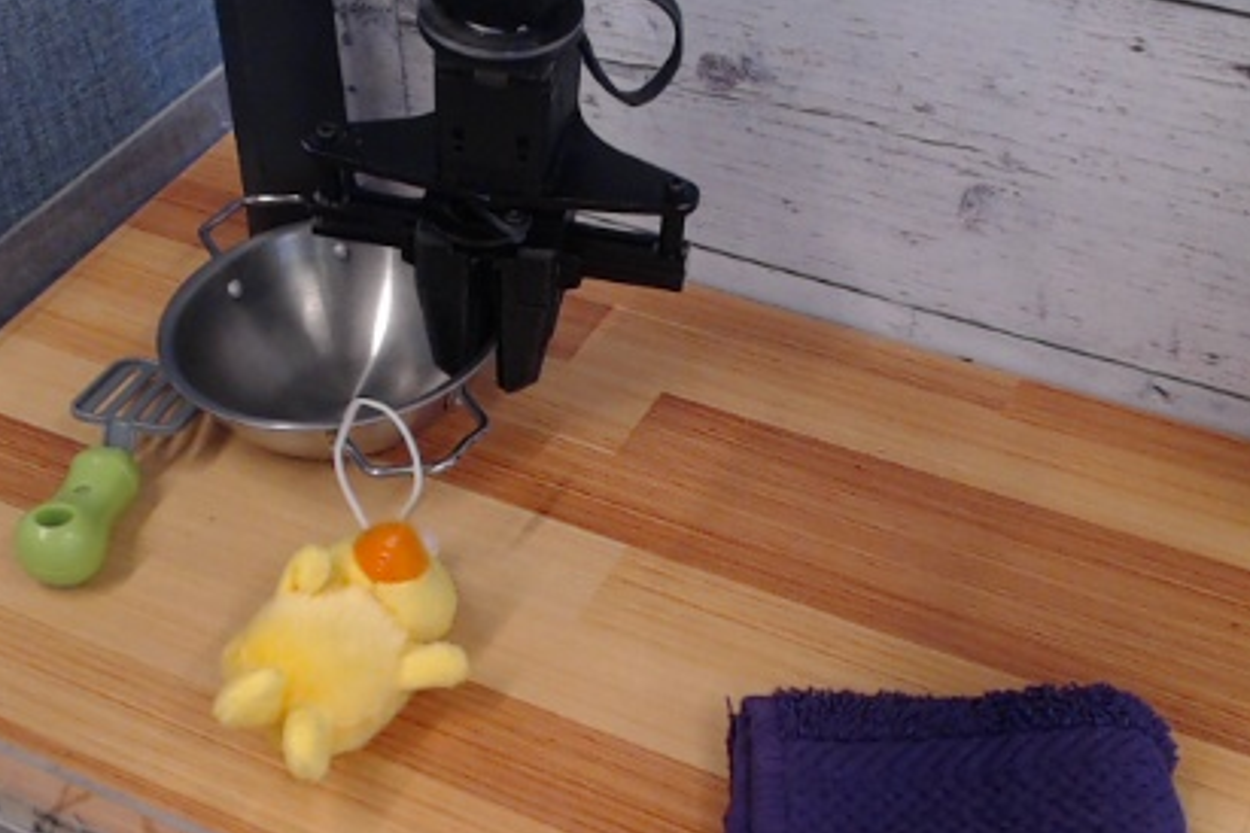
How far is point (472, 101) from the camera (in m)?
0.448
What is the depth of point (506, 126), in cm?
45.2
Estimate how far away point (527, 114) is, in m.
0.448
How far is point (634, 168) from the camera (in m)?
0.476
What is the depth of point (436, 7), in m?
0.434
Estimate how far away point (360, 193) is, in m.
0.493
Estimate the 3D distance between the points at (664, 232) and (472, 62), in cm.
7.3
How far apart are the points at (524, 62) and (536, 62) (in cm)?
0.3
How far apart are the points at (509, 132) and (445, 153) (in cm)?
1.9
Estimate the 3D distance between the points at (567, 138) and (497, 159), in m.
0.031
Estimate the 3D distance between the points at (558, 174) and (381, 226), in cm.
5.1
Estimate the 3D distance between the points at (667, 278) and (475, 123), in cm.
6.7
